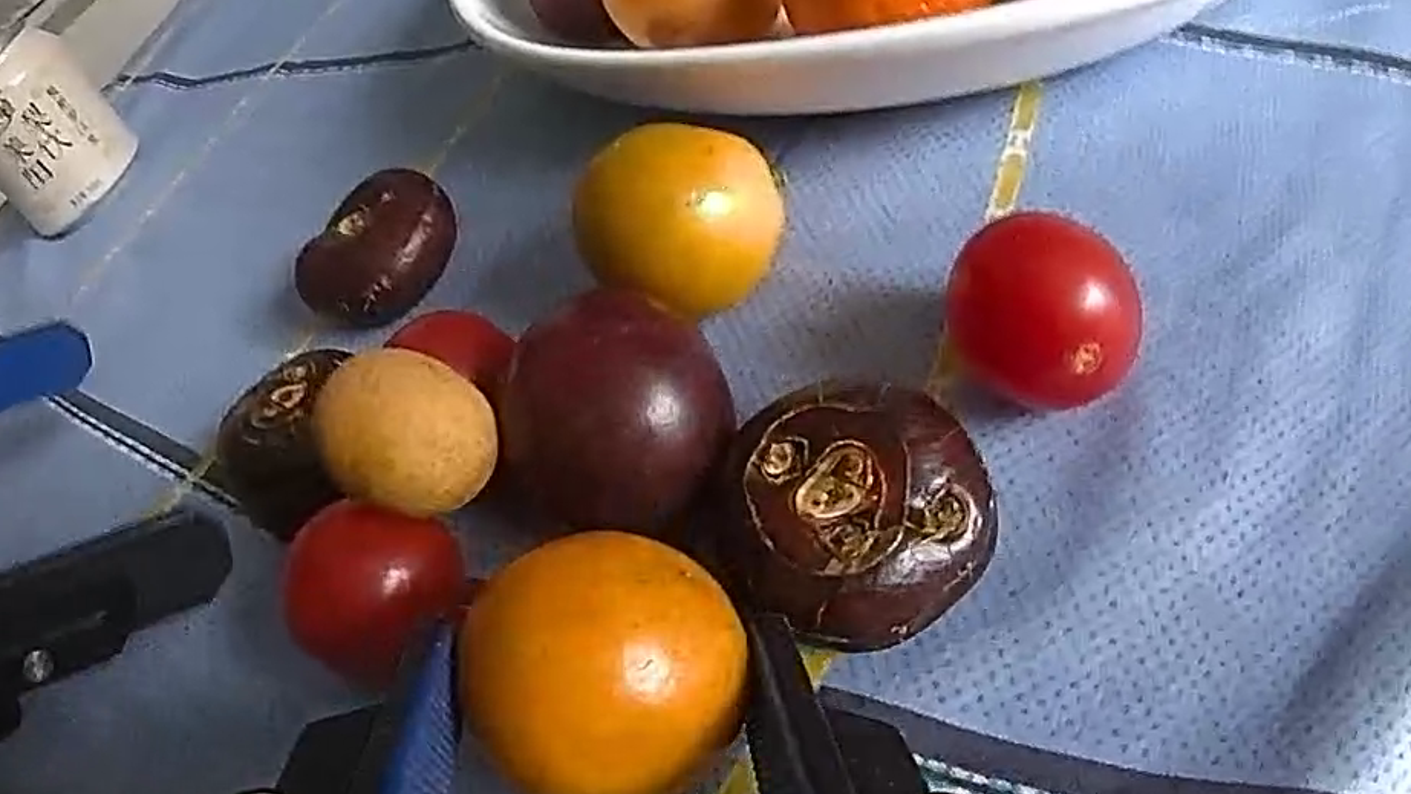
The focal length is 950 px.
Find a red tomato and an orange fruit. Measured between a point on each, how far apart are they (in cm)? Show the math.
Red tomato: pixel (1046, 309), depth: about 12.3 cm
Orange fruit: pixel (603, 647), depth: about 10.4 cm
Gap in the image plane: about 7.5 cm
Depth gap = 12.3 - 10.4 = 1.9 cm
Distance = sqrt(gap in the image plane^2 + depth gap^2) = sqrt(7.5^2 + 1.9^2) = 7.7 cm
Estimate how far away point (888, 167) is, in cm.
18.5
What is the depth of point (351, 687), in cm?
15.9
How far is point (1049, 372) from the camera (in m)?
0.125
